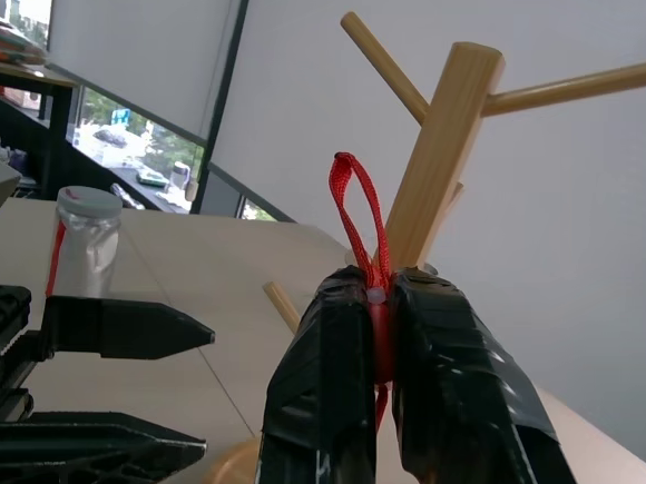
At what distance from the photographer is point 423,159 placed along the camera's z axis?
0.600ft

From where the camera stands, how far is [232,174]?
1.15 meters

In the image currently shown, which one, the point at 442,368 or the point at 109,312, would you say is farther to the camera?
the point at 109,312

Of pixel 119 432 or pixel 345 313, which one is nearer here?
pixel 345 313

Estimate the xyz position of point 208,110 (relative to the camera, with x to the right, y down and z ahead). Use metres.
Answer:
(-0.311, -0.358, 1.201)

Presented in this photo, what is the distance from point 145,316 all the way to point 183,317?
1.6 cm

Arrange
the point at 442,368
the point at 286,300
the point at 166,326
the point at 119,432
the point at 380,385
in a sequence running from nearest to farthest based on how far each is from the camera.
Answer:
1. the point at 442,368
2. the point at 380,385
3. the point at 119,432
4. the point at 166,326
5. the point at 286,300

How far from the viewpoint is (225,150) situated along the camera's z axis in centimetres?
117.2

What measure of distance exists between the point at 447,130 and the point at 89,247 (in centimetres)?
30.7

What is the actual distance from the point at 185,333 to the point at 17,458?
0.09 meters

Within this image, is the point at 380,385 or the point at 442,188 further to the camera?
the point at 442,188

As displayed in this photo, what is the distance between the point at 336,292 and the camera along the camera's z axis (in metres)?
0.08

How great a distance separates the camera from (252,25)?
3.624 ft

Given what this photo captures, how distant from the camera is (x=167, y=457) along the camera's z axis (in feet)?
0.41

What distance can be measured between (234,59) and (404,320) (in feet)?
3.95

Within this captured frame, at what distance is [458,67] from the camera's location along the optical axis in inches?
6.92

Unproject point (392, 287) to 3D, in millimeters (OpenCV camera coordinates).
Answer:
(13, 9, 84)

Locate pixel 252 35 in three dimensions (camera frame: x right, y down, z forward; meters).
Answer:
(-0.177, -0.520, 1.104)

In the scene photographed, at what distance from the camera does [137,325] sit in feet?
0.62

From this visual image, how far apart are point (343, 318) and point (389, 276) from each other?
0.110 ft

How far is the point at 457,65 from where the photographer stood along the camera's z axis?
176 mm

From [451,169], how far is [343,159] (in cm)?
8.8

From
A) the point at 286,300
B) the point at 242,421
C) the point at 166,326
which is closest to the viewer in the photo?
the point at 166,326
